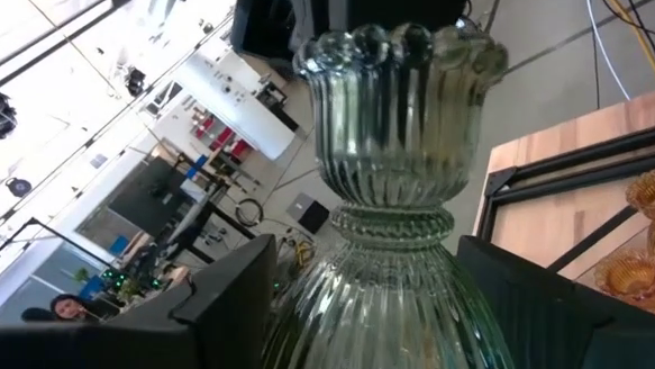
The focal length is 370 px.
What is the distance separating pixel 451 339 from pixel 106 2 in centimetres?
338.2

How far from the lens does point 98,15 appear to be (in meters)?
2.648

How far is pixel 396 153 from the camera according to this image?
6.4cm

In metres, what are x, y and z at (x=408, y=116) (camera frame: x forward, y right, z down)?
(0.063, 0.014, -0.012)

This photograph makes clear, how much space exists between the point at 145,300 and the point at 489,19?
421.3 cm

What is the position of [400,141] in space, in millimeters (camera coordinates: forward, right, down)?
(63, 13, -8)

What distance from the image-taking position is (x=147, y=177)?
3090 mm

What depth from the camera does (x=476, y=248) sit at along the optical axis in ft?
0.310

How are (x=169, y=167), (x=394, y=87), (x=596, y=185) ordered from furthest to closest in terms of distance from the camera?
(x=169, y=167)
(x=596, y=185)
(x=394, y=87)

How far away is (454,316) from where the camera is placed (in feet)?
0.225

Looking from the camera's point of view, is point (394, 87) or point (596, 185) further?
point (596, 185)

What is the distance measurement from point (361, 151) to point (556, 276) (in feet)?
0.171

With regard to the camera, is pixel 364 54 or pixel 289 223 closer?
pixel 364 54

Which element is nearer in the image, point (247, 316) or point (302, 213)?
point (247, 316)

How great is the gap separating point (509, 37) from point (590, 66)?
1.230m

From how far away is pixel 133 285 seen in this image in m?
2.905

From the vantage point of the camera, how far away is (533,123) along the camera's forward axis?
226.0 centimetres

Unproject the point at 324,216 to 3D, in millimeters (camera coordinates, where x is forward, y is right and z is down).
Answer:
(3630, -31, 320)

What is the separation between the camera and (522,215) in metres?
0.638

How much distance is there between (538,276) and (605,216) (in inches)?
22.68

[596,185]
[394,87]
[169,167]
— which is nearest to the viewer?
[394,87]

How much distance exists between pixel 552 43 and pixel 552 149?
253.6 cm

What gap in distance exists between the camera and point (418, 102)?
62 mm
